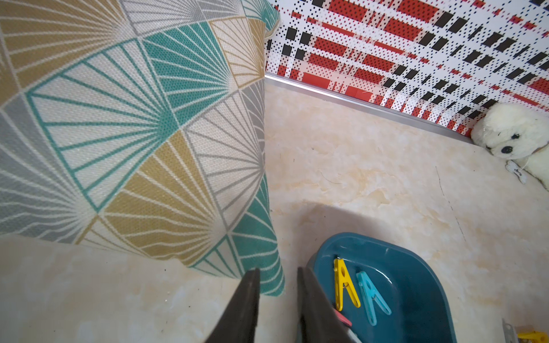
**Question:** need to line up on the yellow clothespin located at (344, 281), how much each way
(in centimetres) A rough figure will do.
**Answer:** 9 cm to the right, 16 cm down

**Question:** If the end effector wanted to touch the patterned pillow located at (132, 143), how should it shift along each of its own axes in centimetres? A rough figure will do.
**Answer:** 9 cm to the left, 5 cm up, 5 cm forward

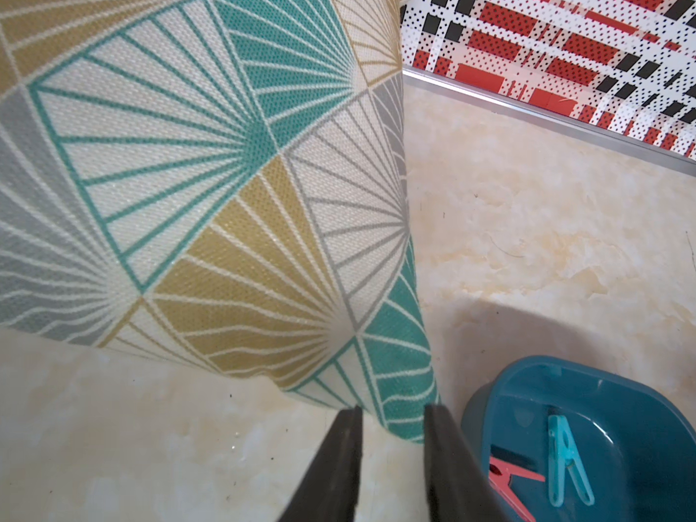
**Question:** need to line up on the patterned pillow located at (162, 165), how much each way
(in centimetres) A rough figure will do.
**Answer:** 8 cm to the left, 6 cm up

